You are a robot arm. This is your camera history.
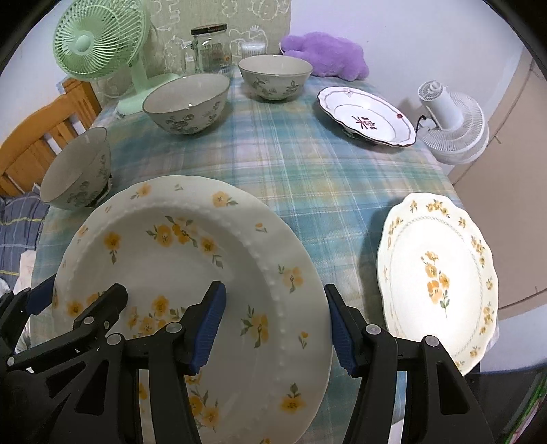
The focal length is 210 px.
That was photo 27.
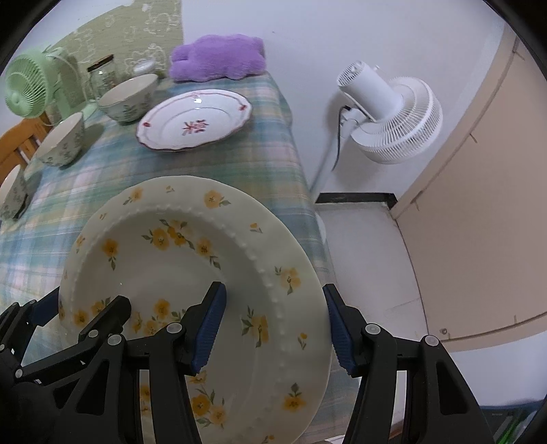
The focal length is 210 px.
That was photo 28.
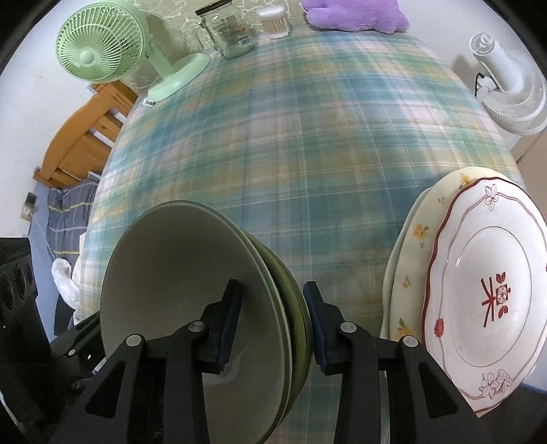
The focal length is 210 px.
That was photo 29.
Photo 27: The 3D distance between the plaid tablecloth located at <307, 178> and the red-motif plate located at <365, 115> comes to 21.0 centimetres.
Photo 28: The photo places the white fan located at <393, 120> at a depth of 39.1 centimetres.
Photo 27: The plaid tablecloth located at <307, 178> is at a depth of 24.1 centimetres.
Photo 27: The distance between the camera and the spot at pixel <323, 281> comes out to 18.7 centimetres.
